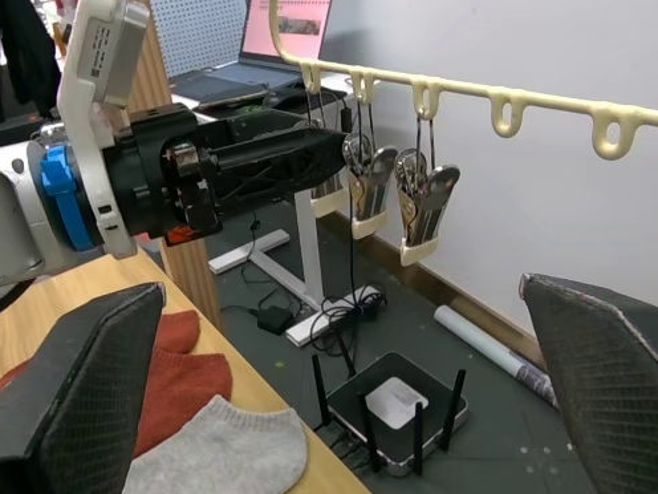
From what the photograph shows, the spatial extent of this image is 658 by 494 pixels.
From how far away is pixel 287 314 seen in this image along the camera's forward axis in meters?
1.419

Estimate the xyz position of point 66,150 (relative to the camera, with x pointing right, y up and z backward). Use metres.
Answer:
(-0.111, 0.041, -0.211)

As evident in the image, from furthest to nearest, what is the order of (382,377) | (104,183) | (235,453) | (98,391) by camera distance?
(382,377) > (235,453) > (104,183) > (98,391)

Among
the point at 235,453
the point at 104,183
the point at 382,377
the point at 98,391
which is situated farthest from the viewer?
the point at 382,377

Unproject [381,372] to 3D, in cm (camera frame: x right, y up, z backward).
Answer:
(12.3, -29.8, -124.8)

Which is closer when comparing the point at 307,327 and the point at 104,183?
the point at 104,183

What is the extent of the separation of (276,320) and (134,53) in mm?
1241

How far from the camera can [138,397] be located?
88 mm

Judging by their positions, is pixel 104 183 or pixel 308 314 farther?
pixel 308 314

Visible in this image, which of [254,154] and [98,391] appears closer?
[98,391]

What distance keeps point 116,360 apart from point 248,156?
15.3 centimetres

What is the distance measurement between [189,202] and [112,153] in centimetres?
3.9

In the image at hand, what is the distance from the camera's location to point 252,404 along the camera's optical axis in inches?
16.79

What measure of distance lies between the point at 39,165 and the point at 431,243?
0.173 meters

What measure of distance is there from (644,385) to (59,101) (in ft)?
0.669

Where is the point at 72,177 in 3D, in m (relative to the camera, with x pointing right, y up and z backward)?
(-0.106, 0.029, -0.208)

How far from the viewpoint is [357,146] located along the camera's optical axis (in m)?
0.228

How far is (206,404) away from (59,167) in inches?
10.57

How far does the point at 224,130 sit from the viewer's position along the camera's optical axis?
23.4 centimetres

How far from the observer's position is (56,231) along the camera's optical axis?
0.709ft

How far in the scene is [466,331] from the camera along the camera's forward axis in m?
1.381

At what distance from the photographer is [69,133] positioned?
19.8 cm

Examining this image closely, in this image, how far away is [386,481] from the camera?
1.067m
